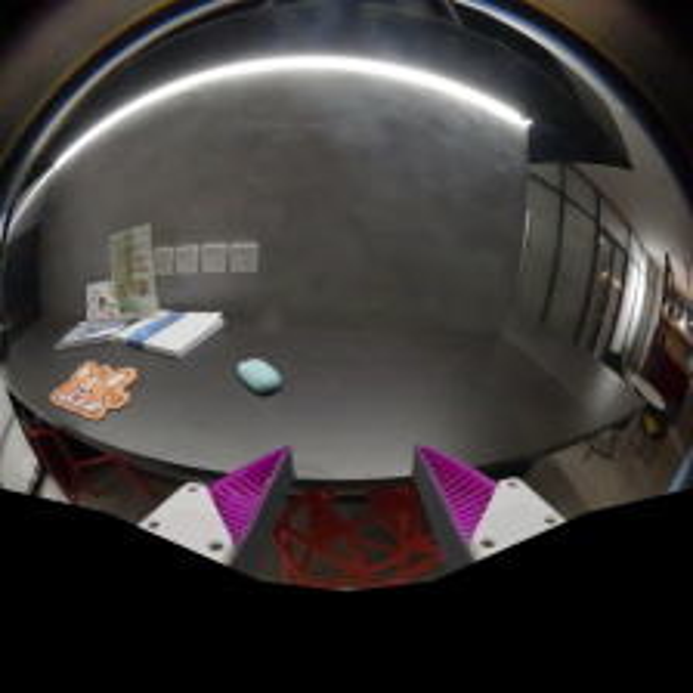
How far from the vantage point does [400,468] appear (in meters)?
0.35

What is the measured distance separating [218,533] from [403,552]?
619 millimetres

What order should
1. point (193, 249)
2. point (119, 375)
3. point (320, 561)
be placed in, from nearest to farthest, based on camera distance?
point (119, 375) → point (193, 249) → point (320, 561)

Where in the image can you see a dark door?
[580,264]

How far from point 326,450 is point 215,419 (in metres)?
0.19

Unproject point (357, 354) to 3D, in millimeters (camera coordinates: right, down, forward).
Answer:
(26, 21, 669)

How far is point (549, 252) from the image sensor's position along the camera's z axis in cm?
243.1

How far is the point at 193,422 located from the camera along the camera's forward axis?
382 millimetres

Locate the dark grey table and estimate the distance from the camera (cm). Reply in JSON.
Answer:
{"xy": [372, 388], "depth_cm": 53.7}

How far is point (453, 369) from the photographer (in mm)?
643

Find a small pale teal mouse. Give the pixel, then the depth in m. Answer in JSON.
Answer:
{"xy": [258, 375], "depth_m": 0.485}

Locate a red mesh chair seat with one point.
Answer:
(351, 533)

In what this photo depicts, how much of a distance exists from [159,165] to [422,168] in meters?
0.89

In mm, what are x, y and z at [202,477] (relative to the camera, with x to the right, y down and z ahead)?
(-205, 188, 309)

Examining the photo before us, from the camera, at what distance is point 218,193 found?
2.182 feet

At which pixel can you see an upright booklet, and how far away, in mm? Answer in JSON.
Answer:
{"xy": [131, 267], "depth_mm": 643}

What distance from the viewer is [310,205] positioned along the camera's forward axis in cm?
72.4

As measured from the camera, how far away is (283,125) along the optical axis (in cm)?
59.7

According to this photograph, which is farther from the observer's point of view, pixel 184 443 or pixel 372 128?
pixel 372 128

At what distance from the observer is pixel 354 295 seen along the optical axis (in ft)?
2.81

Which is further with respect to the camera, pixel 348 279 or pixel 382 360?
pixel 348 279

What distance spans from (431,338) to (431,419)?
40.6cm
